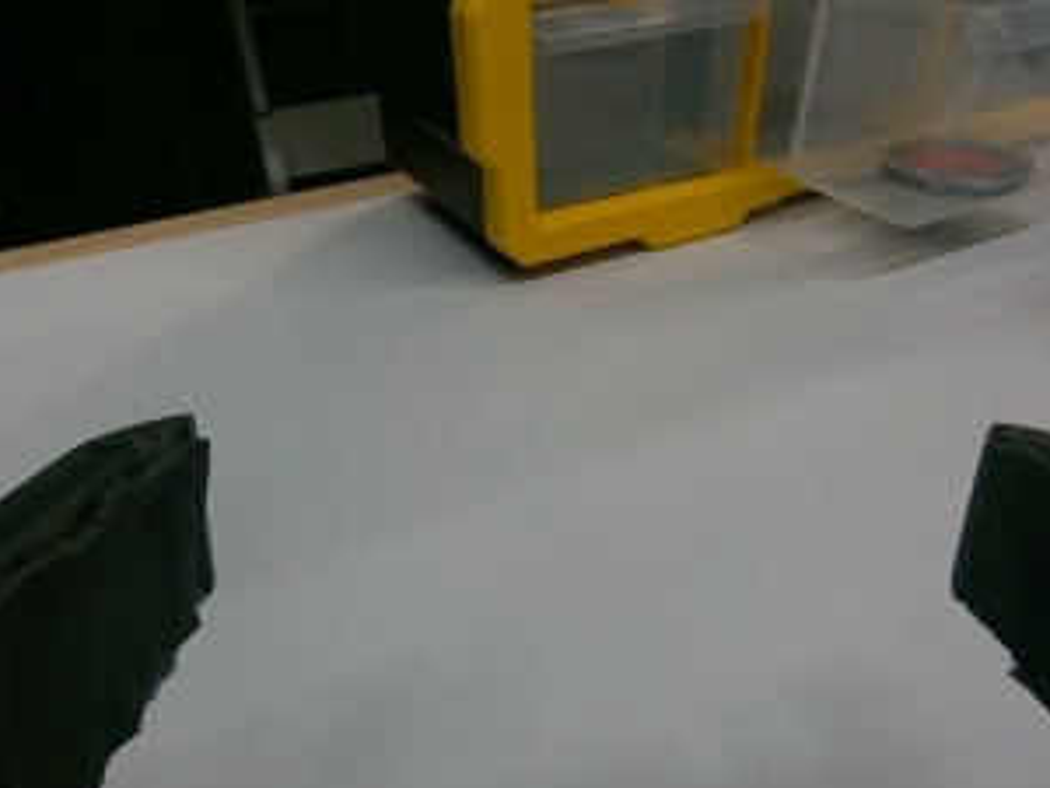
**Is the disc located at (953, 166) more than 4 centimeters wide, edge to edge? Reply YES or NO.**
NO

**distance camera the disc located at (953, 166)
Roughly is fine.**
The z-distance from the camera to the disc located at (953, 166) is 29 centimeters.

